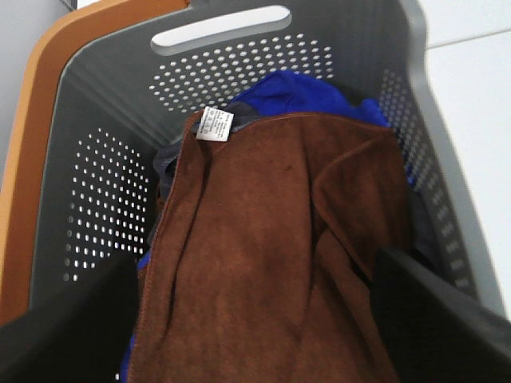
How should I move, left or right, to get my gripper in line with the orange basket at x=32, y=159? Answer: Left.
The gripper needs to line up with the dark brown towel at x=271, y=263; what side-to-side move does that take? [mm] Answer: 14mm to the right.
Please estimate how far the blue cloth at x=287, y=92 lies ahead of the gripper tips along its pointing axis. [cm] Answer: 27.4cm.
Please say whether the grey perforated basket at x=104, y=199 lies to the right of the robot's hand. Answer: No.
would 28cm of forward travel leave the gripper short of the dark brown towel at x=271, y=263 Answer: No.
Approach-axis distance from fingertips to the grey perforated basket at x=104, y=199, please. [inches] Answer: 7.9in.
